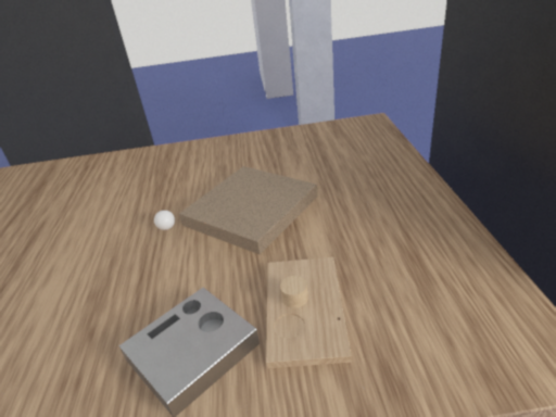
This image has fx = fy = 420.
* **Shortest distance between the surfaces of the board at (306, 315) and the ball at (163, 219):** 23.8 cm
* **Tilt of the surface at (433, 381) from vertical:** 90 deg
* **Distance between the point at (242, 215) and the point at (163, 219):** 16.0 cm
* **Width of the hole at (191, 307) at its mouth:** 2.8 cm
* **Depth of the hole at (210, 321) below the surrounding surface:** 1.6 cm
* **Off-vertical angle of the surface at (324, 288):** 90 deg
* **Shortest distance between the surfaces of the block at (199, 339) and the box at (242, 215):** 13.3 cm
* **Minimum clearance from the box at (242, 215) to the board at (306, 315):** 4.0 cm
